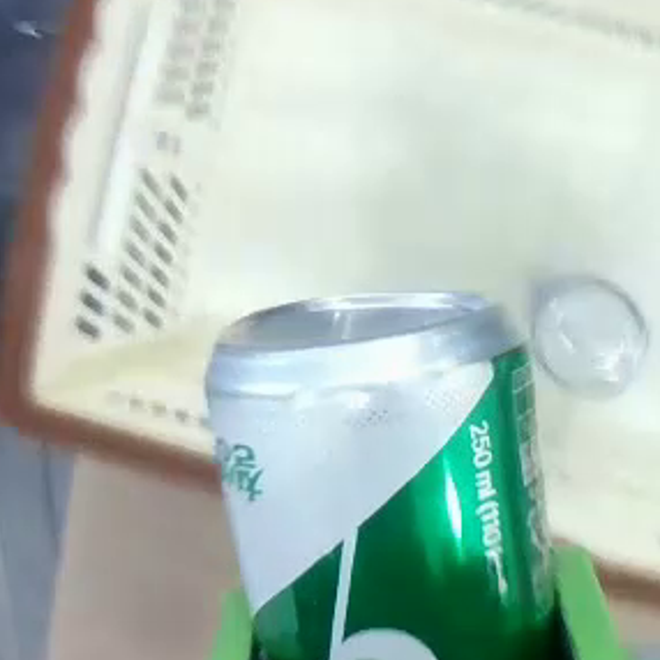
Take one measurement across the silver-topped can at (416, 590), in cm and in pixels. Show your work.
Actual size ~ 4.6 cm
Endpoints: (255, 608), (551, 576)
Size in pixels = sqrt((551 - 255)**2 + (608 - 576)**2) = 298 px
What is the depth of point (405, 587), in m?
0.115
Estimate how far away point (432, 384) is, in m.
0.112
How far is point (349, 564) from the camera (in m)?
0.115
